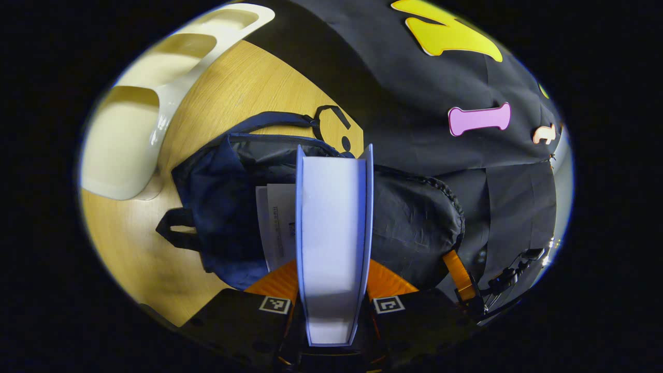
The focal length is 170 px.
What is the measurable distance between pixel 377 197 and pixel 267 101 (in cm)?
27.8

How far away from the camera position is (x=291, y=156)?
0.24 meters

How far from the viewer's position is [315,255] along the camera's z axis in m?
0.09

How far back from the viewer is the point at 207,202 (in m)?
0.16

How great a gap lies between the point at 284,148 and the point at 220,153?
0.09m

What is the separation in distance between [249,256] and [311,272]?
175 millimetres

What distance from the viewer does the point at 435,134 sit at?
48.0cm

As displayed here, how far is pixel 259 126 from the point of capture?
21.5cm

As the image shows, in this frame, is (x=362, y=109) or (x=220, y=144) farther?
(x=362, y=109)

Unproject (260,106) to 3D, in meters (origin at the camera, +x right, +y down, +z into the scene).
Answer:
(-0.129, -0.170, 0.247)

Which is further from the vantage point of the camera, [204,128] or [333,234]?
[204,128]

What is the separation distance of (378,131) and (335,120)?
0.698 ft

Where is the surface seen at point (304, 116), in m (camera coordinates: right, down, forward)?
(-0.055, -0.173, 0.315)

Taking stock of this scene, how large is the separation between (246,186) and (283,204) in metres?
0.06

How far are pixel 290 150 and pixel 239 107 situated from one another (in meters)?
0.13

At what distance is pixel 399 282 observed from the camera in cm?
8.9

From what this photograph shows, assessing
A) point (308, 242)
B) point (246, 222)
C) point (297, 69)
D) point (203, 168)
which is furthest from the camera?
point (297, 69)

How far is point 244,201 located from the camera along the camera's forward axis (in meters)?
0.21

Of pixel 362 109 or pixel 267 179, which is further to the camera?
pixel 362 109

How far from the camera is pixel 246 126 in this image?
20.4 cm

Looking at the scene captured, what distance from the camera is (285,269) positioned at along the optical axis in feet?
0.36

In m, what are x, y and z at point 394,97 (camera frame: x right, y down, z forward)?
(0.179, -0.288, 0.367)

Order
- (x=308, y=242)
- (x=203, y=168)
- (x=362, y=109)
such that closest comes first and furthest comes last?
1. (x=308, y=242)
2. (x=203, y=168)
3. (x=362, y=109)
